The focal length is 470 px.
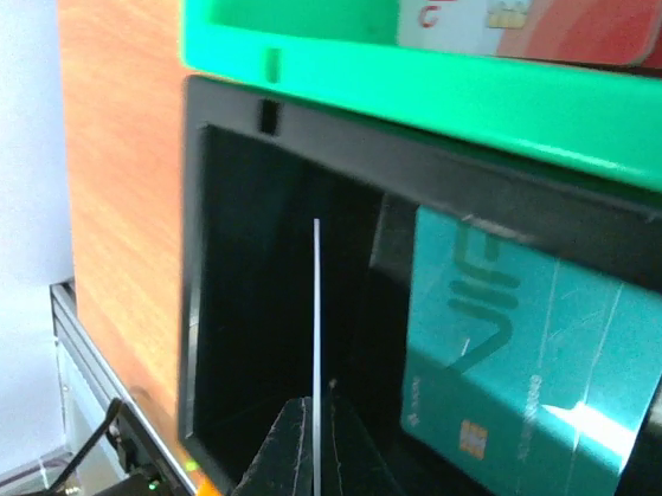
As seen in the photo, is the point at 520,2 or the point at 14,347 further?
the point at 14,347

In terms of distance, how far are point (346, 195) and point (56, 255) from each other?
52.2 cm

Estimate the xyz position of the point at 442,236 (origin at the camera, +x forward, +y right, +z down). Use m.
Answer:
(0.139, 0.033, -0.003)

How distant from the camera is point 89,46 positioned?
350 mm

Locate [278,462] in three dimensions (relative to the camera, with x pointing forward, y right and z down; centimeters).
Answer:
(6.5, -0.7, 3.1)

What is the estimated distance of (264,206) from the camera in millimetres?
130

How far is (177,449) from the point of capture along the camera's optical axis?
371mm

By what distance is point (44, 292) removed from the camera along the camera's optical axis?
0.559m

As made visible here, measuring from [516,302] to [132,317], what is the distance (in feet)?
1.145

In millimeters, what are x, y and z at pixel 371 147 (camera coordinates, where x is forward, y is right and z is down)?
(76, 6, -16)

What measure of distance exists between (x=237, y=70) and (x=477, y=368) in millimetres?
104

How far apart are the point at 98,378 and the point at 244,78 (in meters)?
0.484

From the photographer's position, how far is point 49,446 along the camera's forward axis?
657mm

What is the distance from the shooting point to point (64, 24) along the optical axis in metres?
0.378

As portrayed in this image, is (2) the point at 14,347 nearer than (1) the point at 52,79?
No

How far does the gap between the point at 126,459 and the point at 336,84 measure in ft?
1.511

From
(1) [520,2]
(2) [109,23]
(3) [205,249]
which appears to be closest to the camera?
(1) [520,2]

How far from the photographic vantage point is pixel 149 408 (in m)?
0.403

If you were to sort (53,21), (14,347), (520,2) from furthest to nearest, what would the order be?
(14,347)
(53,21)
(520,2)

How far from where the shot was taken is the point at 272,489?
0.192 feet

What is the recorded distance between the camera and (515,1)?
0.313ft

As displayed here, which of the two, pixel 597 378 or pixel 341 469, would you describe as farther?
pixel 597 378

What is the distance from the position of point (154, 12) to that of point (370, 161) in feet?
0.838
